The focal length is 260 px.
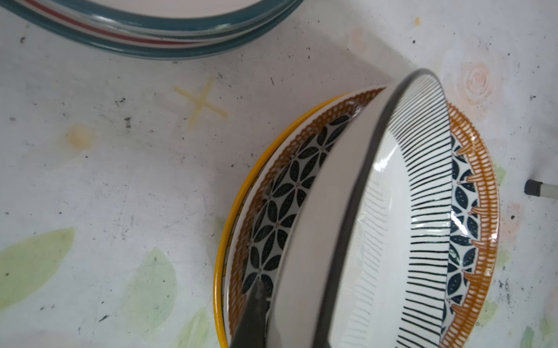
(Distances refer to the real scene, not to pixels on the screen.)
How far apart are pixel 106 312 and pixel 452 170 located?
0.769 ft

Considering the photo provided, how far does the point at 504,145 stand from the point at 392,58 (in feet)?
0.542

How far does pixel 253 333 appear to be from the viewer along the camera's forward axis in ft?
0.240

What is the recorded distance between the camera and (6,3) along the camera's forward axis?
9.2cm

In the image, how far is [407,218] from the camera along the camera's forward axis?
19.3cm

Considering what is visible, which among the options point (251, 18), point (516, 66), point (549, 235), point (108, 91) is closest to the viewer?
point (251, 18)

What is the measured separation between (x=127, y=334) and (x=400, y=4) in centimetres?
27.7

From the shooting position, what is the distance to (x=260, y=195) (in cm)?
13.2

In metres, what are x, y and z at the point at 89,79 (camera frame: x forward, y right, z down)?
(0.131, -0.097, -0.046)

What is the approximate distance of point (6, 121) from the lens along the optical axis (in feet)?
0.404

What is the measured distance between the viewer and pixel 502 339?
31.6 cm

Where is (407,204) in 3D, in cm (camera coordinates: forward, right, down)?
(18.9, 9.1, 1.9)

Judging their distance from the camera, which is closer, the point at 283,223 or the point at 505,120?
the point at 283,223

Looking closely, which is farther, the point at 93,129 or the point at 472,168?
the point at 472,168

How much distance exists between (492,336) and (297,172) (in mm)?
320

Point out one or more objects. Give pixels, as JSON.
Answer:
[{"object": "yellow-rimmed plate", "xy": [239, 199]}]

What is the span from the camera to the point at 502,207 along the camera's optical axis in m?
0.277

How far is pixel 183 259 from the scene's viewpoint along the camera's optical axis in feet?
0.544
